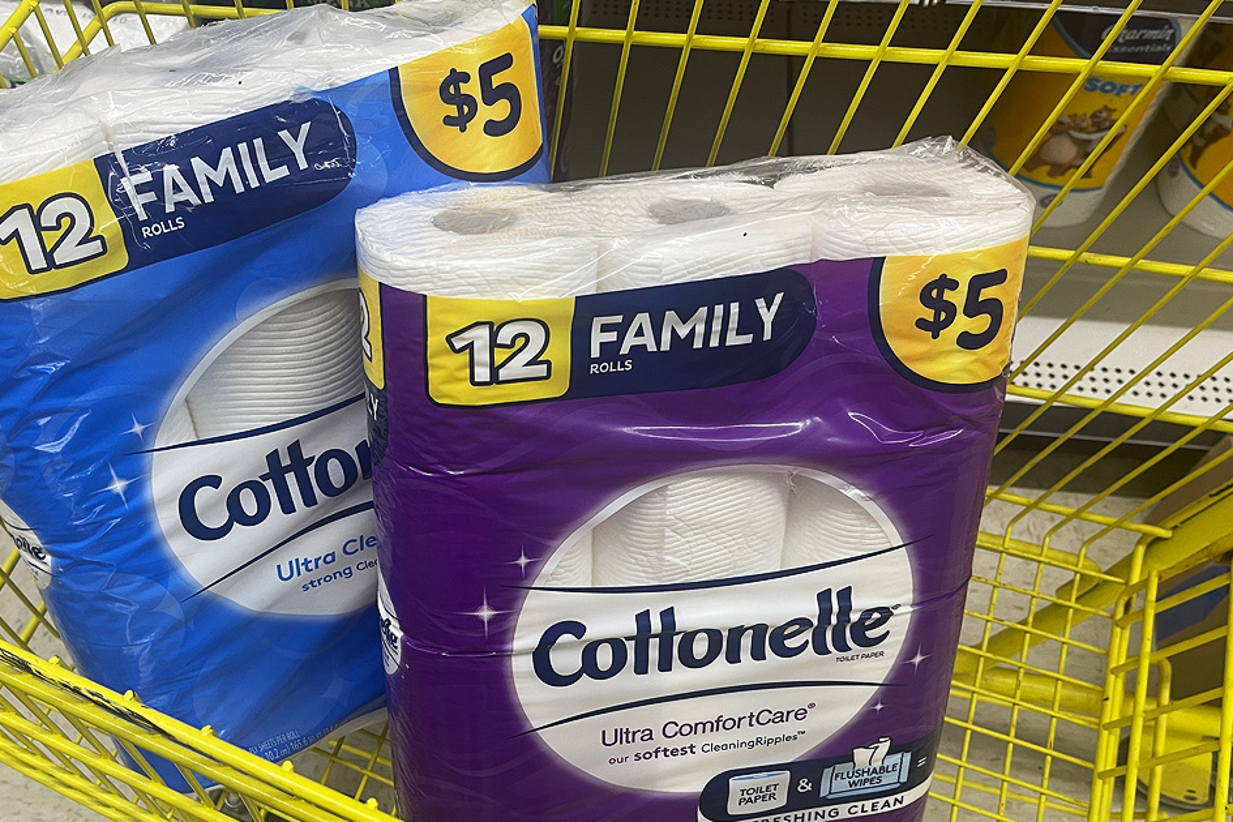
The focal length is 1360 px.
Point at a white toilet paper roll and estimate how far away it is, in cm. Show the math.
Location: (911, 209)
Opposite edges: (776, 187), (1030, 212)
Apparent span = sqrt((1030 - 776)^2 + (212 - 187)^2) = 255 px
Actual span ≈ 12.0 cm
Distance = focal length * actual span / apparent span = 1360 * 12.0 / 255 = 64.0 cm
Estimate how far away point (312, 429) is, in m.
0.757
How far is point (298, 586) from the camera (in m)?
0.796
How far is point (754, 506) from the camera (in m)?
0.688
